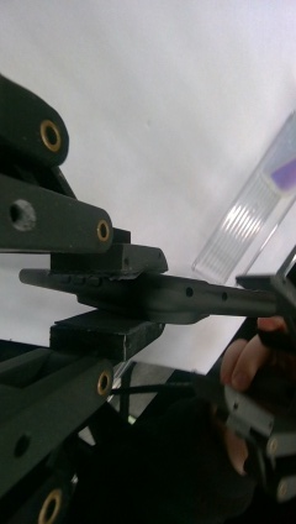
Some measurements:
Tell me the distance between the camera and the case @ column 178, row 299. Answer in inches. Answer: 3.4 inches
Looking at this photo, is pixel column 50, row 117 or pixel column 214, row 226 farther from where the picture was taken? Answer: Pixel column 214, row 226
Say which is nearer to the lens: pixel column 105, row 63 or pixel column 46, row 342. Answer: Pixel column 105, row 63
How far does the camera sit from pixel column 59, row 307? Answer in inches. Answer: 11.1 inches
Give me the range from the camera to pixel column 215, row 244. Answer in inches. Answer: 14.8 inches
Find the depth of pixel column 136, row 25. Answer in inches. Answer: 8.2 inches
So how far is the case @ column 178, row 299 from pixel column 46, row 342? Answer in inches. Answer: 9.8 inches
